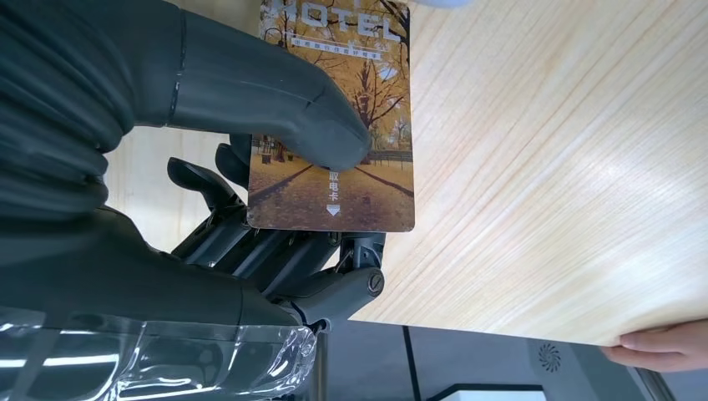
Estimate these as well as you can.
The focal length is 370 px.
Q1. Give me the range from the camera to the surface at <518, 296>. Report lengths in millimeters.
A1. 347 millimeters.

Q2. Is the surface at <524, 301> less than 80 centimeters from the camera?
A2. Yes.

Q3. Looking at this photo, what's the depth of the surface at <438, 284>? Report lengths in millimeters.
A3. 315 millimeters.

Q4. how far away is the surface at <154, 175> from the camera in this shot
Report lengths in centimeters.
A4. 19.6 centimeters.

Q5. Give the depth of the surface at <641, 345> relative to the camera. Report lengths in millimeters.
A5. 455 millimeters.

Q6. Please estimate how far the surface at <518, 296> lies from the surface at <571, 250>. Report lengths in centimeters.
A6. 8.0 centimeters.

